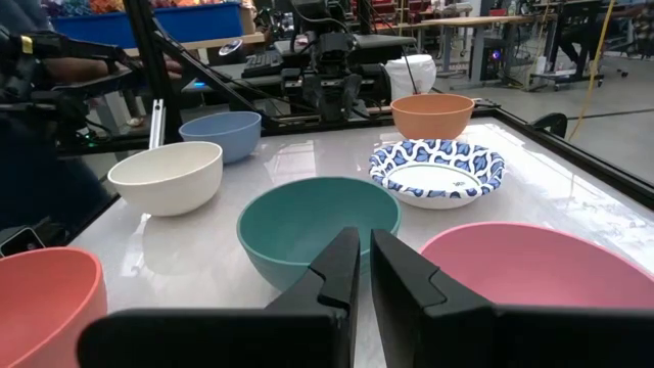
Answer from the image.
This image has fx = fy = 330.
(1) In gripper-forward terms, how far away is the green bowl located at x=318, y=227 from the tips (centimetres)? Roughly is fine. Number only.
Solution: 25
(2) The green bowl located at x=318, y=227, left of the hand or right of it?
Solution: left
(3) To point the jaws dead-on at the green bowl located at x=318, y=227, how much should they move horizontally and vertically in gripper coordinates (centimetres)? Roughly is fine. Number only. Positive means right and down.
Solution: -3, 12
